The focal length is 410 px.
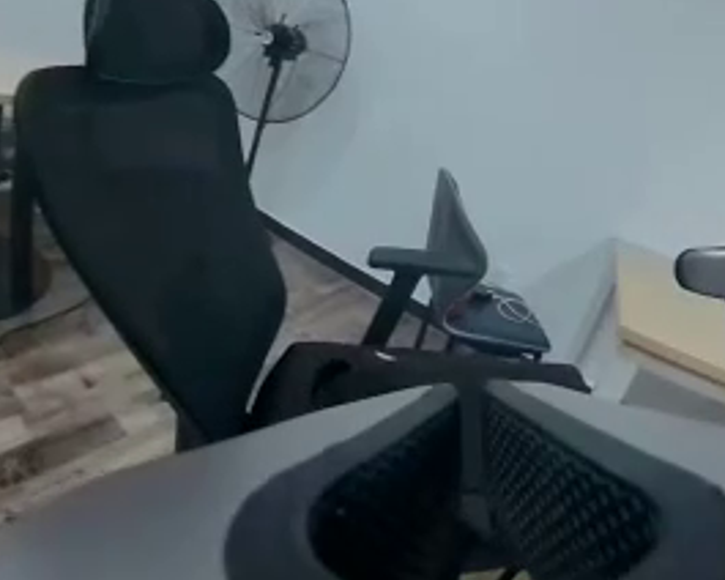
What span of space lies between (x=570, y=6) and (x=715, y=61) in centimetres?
65.3

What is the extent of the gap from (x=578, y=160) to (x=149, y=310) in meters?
1.591

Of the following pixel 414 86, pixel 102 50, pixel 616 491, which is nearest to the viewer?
pixel 616 491

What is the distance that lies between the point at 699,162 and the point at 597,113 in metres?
0.462

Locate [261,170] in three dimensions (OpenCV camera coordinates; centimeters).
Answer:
(-62.3, -68.5, 243.1)

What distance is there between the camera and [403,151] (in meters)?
1.893

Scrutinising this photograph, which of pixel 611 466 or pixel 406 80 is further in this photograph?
pixel 406 80

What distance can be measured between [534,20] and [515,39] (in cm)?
12.1

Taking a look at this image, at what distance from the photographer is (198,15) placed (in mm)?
553

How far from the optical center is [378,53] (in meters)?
1.816

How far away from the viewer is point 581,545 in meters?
0.077

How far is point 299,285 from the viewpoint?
2.072m

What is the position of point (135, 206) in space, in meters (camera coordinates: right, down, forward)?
(-0.255, -0.081, 0.446)

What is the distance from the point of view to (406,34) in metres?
1.710

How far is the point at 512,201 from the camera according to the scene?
1.670m

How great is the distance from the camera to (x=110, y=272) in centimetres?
39.2

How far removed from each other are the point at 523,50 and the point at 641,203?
2.727 feet

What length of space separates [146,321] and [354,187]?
5.798 ft

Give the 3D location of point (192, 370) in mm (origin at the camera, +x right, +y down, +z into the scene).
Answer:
(-197, 98, 498)

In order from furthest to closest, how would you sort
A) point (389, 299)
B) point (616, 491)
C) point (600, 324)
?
point (600, 324) > point (389, 299) > point (616, 491)

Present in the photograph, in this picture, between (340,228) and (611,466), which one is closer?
(611,466)

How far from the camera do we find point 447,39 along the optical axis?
5.285ft

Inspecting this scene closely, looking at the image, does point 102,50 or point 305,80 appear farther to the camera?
point 305,80
